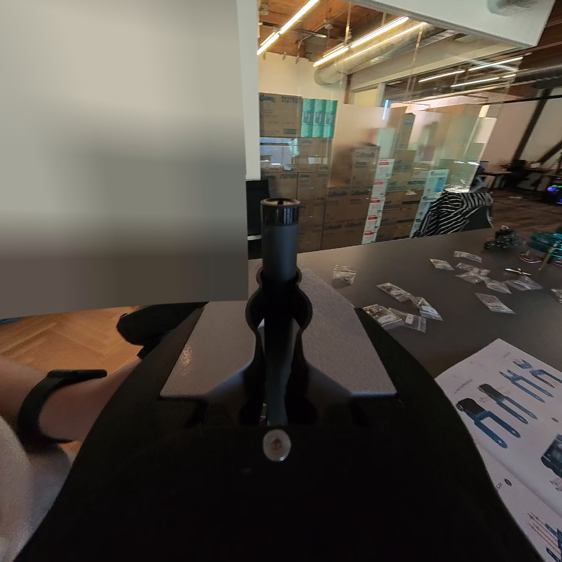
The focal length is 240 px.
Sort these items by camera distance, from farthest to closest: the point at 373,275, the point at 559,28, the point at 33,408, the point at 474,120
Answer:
the point at 559,28 > the point at 474,120 > the point at 373,275 > the point at 33,408

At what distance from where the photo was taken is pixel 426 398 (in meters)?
0.063

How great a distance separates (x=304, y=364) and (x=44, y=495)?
212 millimetres

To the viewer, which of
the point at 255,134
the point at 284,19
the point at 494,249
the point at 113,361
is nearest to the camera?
the point at 494,249

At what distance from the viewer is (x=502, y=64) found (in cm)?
302.7

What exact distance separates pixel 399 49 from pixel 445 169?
6.192ft

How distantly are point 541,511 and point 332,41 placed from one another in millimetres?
5985

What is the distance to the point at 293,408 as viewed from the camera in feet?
0.520

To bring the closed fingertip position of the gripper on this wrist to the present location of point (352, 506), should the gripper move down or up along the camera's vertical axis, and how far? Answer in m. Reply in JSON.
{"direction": "down", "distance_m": 0.053}

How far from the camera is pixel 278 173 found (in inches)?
102.12

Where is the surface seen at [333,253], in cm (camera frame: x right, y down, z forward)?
(14.4, -7.6, 64.5)

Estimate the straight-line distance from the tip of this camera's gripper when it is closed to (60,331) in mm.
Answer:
2421

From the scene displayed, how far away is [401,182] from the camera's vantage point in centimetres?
326.0

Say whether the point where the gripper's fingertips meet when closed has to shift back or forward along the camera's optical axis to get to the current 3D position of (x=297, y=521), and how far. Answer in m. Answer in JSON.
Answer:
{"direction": "back", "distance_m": 0.113}

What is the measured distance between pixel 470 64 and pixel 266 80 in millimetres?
3142

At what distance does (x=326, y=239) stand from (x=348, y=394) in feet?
10.858

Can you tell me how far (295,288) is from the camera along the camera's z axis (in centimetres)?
10.5

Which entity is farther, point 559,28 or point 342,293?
point 559,28

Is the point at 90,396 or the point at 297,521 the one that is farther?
the point at 90,396

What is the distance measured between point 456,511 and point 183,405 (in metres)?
0.060

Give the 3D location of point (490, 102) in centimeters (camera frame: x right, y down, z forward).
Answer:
(283.7, -241.8, 319.0)

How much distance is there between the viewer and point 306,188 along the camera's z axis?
279.2 centimetres

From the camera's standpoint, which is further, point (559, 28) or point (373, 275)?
point (559, 28)

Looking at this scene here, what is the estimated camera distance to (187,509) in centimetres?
4.2

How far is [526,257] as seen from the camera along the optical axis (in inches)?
25.58

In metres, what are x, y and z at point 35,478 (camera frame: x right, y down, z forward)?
(-0.162, 0.130, 0.155)

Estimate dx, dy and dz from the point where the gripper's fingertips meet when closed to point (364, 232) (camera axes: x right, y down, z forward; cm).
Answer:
(122.4, -69.9, 329.5)
